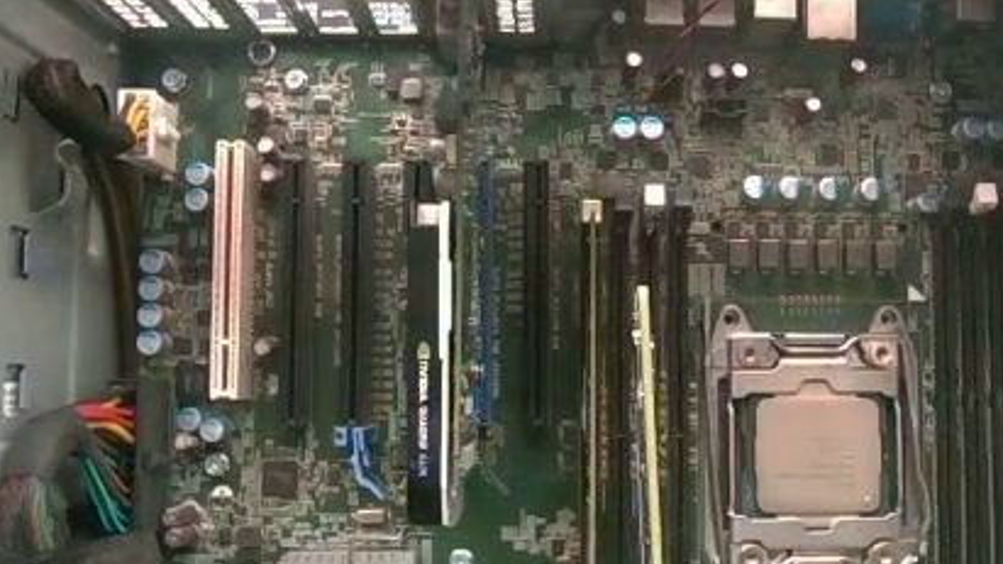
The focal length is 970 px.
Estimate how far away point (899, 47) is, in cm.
34.8
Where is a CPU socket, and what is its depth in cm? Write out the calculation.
Location: (813, 479)
Endpoints: (705, 456), (917, 449)
Size in the image = sqrt((917 - 705)**2 + (456 - 449)**2) = 212 px
Physical size ~ 7.5 cm
Distance from the camera = focal length * physical size / size in the image = 970 * 7.5 / 212 = 34.3 cm
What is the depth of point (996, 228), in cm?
34.3
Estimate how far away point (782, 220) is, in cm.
34.2
